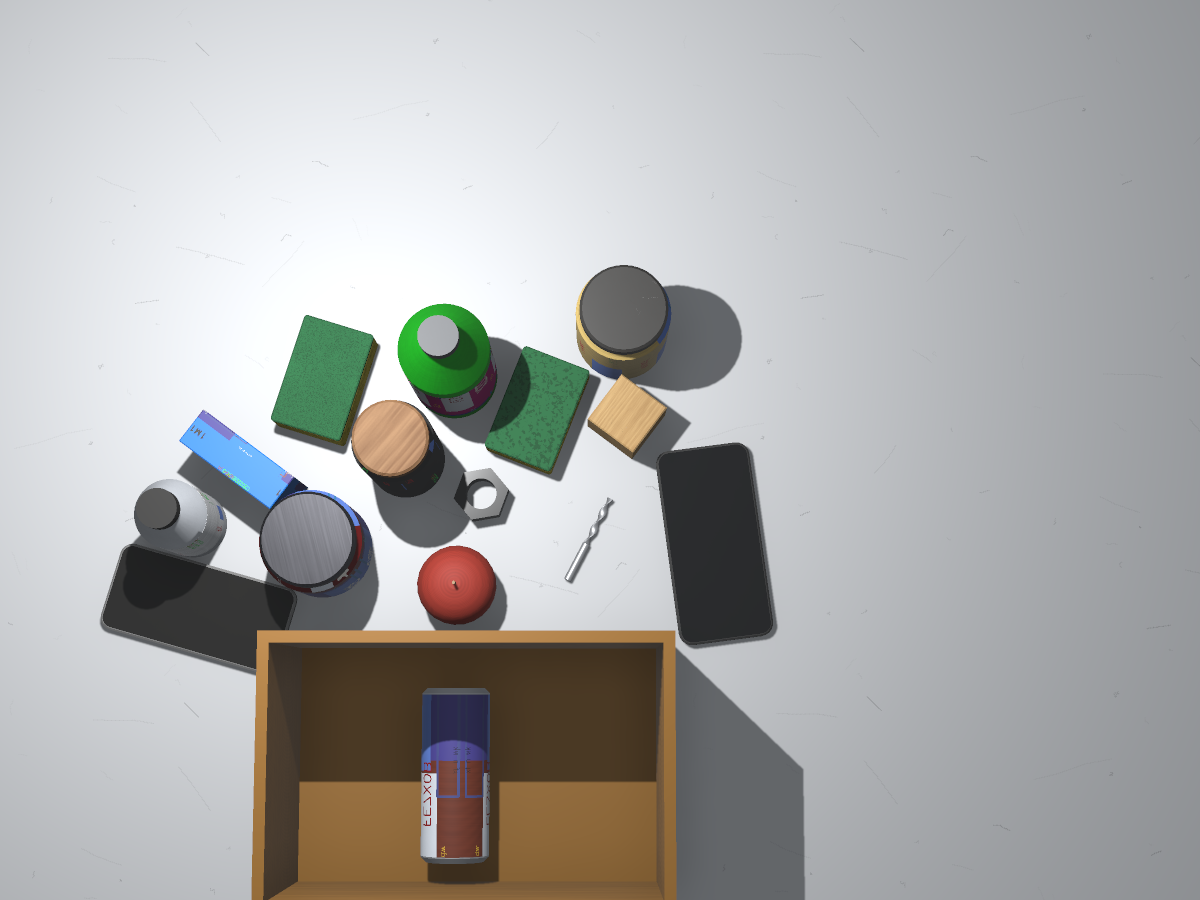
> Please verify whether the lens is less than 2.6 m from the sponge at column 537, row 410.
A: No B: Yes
B: Yes
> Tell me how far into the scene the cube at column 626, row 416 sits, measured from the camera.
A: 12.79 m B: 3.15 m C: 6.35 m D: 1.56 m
D: 1.56 m
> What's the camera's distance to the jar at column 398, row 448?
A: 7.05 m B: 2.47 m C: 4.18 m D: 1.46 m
D: 1.46 m
